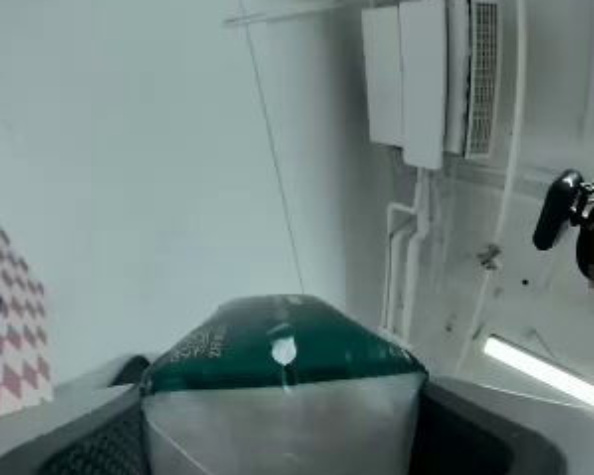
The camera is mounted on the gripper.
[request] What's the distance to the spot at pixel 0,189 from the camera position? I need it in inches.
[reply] 27.3 in, roughly.
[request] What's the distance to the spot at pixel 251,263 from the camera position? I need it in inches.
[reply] 59.6 in, roughly.
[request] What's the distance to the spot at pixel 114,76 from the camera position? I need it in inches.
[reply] 31.5 in, roughly.
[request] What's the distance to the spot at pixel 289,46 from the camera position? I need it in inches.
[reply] 46.6 in, roughly.
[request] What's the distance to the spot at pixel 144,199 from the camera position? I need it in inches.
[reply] 41.1 in, roughly.
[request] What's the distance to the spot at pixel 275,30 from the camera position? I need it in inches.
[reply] 43.6 in, roughly.
